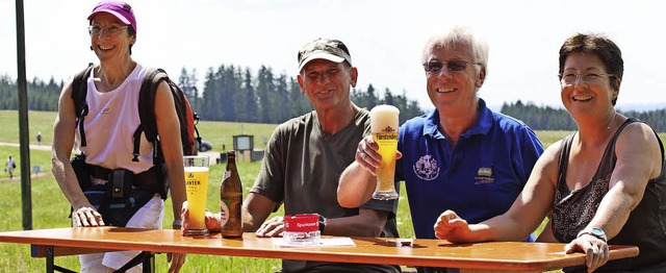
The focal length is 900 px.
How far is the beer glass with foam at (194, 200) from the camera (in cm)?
423.0
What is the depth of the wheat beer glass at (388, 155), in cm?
376.8
